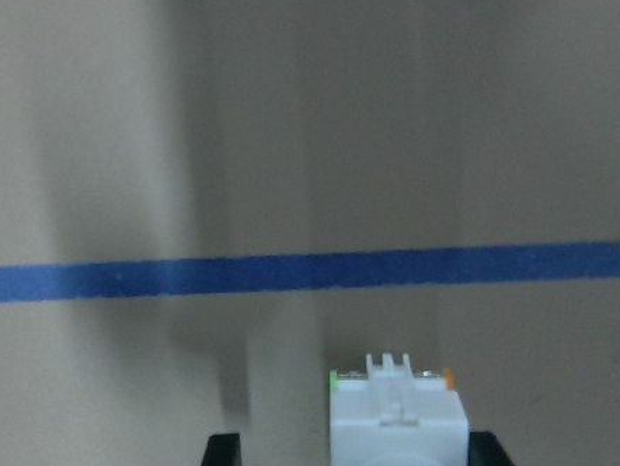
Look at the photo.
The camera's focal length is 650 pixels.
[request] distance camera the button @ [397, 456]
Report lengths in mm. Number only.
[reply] 150
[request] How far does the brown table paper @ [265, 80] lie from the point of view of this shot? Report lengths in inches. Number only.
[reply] 6.2
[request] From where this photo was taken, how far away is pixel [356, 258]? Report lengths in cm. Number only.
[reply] 16.9
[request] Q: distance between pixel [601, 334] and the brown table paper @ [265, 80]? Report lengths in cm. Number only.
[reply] 11.0
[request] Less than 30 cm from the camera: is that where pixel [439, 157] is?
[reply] yep
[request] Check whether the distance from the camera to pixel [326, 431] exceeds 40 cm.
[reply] nope
